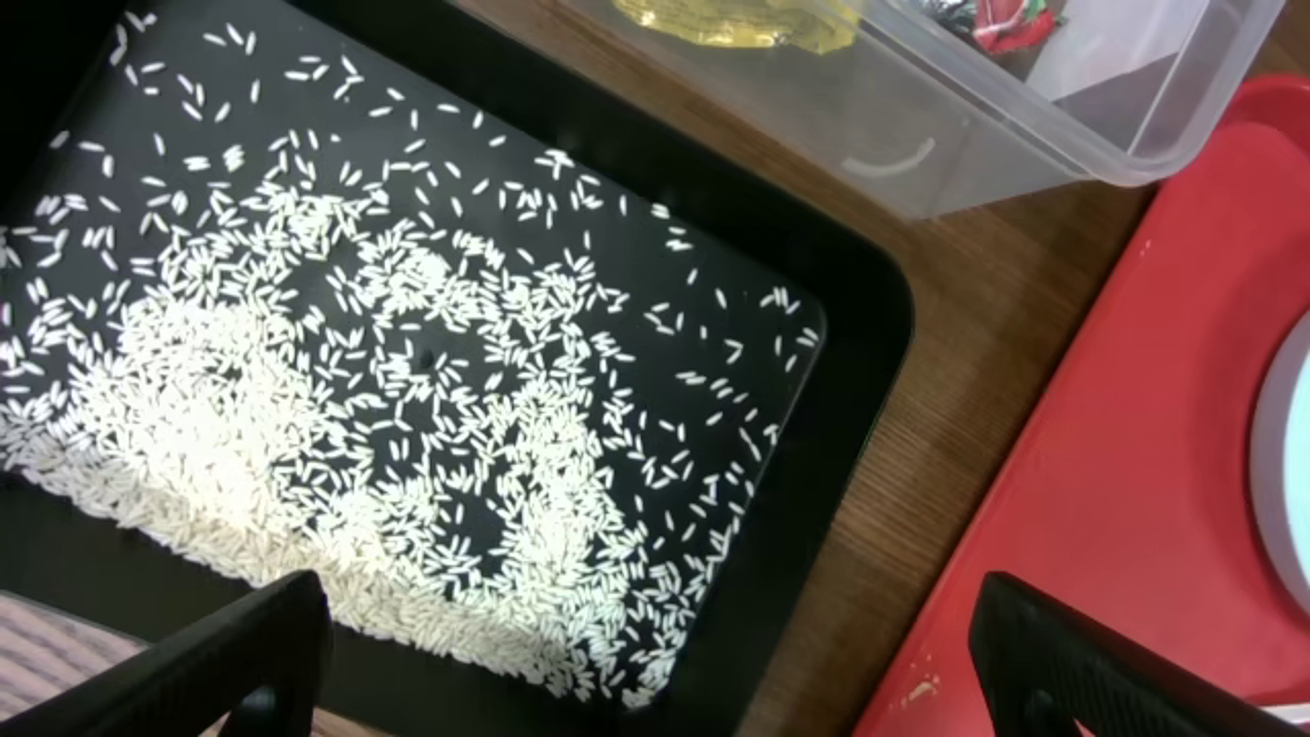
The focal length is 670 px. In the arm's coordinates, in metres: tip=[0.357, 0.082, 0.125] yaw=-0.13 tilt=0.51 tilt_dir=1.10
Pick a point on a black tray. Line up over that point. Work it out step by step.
Black tray: at (84, 566)
Spot straight below the gripper: (579, 479)
Gap right in the image: about -0.137 m
Gap up in the image: about -0.020 m
Image right, in the arm's axes = (cos(yaw), sin(yaw)) = (cos(-0.13), sin(-0.13)) = (0.992, -0.130)
Image up, in the arm's axes = (-sin(yaw), cos(yaw)) = (0.130, 0.992)
Move = gap right * image right + gap up * image up = -0.137 * (0.992, -0.130) + (-0.020) * (0.130, 0.992) = (-0.139, -0.002) m
Goal = tip + move = (0.357, 0.082) + (-0.139, -0.002) = (0.218, 0.080) m
Distance to move = sqrt((-0.139)^2 + (-0.002)^2) = 0.139 m
Lined up before moving (within 0.02 m)? 0.139 >= 0.02, so no
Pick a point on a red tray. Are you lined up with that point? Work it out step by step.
Red tray: at (1116, 523)
Spot straight below the gripper: (579, 479)
Gap right in the image: about 0.219 m
Gap up in the image: about -0.022 m
Image right, in the arm's axes = (cos(yaw), sin(yaw)) = (cos(-0.13), sin(-0.13)) = (0.992, -0.130)
Image up, in the arm's axes = (-sin(yaw), cos(yaw)) = (0.130, 0.992)
Move = gap right * image right + gap up * image up = 0.219 * (0.992, -0.130) + (-0.022) * (0.130, 0.992) = (0.214, -0.050) m
Goal = tip + move = (0.357, 0.082) + (0.214, -0.050) = (0.571, 0.032) m
Distance to move = sqrt(0.214^2 + (-0.050)^2) = 0.220 m
Lined up (within 0.02 m)? 0.220 >= 0.02, so no
